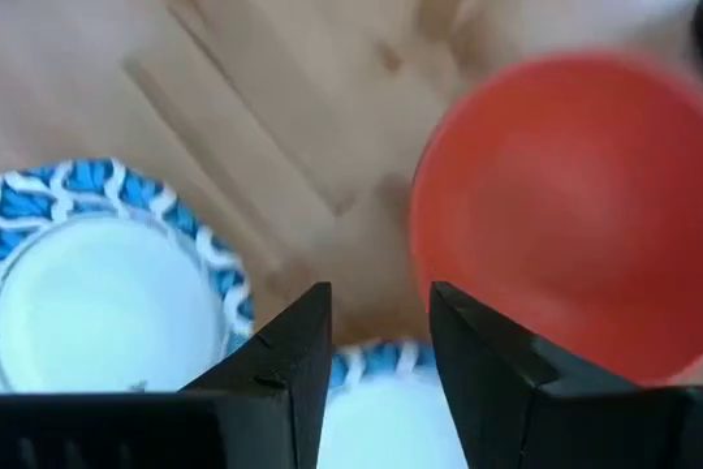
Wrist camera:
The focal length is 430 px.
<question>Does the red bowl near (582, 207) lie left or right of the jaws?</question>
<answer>Right</answer>
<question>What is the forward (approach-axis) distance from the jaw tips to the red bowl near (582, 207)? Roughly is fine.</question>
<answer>5 inches</answer>
